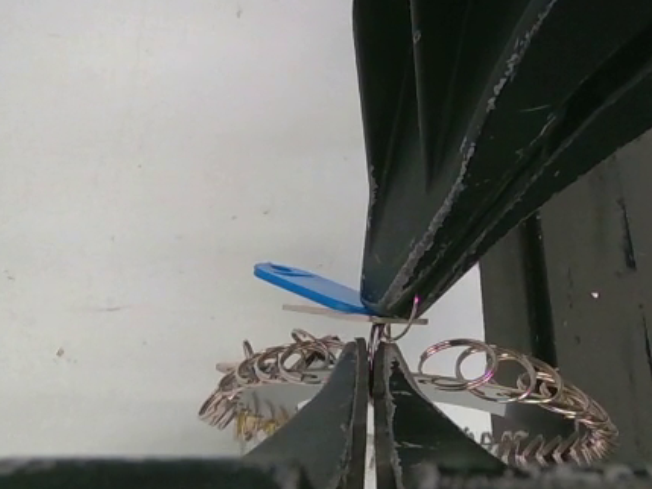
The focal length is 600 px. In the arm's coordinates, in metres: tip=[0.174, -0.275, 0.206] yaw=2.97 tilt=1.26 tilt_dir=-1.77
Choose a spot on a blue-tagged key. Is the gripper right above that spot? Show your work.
Blue-tagged key: at (344, 302)
Spot straight below the gripper: (349, 444)
Error right in the picture ≈ -0.007 m
Error up in the picture ≈ 0.015 m
Picture right, in the arm's axes = (cos(yaw), sin(yaw)) = (cos(2.97), sin(2.97)) = (-0.985, 0.171)
Picture up, in the arm's axes = (-sin(yaw), cos(yaw)) = (-0.171, -0.985)
Move = error right × picture right + error up × picture up = -0.007 × (-0.985, 0.171) + 0.015 × (-0.171, -0.985) = (0.004, -0.016) m
New position = tip + move = (0.174, -0.275) + (0.004, -0.016) = (0.178, -0.291) m
Distance to move = √(0.004² + (-0.016)²) = 0.016 m
Lined up (within 0.02 m)? 0.016 < 0.02, so yes
